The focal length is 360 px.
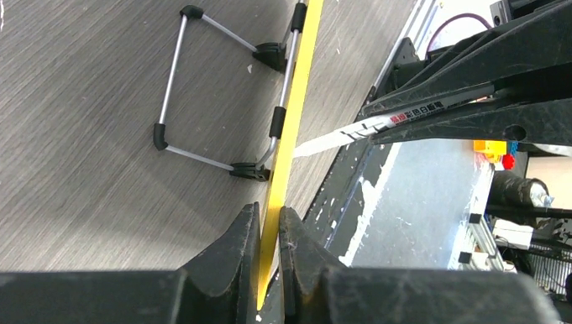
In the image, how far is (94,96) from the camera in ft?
1.01

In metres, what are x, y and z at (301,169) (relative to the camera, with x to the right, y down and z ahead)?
(0.020, 0.011, 0.496)

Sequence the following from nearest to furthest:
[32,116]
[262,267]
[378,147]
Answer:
[262,267], [32,116], [378,147]

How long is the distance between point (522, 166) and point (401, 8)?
377.7cm

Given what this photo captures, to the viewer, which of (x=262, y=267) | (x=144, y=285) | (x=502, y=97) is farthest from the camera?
(x=502, y=97)

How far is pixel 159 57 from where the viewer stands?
0.35 metres

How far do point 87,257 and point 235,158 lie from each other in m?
0.18

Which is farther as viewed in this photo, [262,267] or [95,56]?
[95,56]

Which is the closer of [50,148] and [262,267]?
[262,267]

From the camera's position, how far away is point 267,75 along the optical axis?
45.4cm

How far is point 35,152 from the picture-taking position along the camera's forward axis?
0.28 m

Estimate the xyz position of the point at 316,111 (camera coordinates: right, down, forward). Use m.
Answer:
(0.043, -0.072, 0.521)

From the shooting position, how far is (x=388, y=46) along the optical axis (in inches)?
26.50

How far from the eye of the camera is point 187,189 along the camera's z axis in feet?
1.22

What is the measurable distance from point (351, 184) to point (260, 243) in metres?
0.46

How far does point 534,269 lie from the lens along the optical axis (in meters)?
3.39

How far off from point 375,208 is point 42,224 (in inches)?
19.12

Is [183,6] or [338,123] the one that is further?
[338,123]

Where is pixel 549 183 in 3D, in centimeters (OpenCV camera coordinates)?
(251.9, 20.6, 352.7)

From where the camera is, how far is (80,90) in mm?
302

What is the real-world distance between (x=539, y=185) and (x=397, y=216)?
10.414 ft

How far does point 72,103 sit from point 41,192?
7.7 centimetres

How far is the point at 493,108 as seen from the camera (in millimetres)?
177
